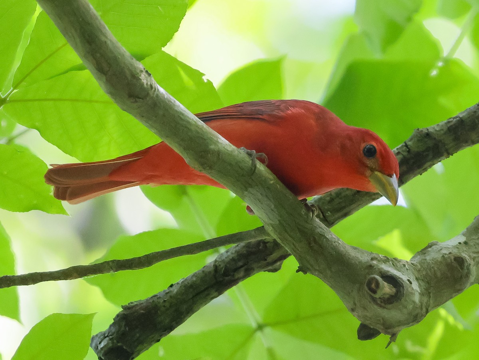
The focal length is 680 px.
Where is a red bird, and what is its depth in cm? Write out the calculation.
Location: (256, 129)
Endpoints: (45, 174), (385, 146)
Span in the image = sqrt((385 - 45)^2 + (174 - 146)^2) = 341 px
Real span: about 16.0 cm
Distance = focal length * real span / span in the image = 680 * 16.0 / 341 = 31.9 cm
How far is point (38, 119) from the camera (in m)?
0.308
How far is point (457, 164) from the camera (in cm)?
41.3
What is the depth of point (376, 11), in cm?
40.3
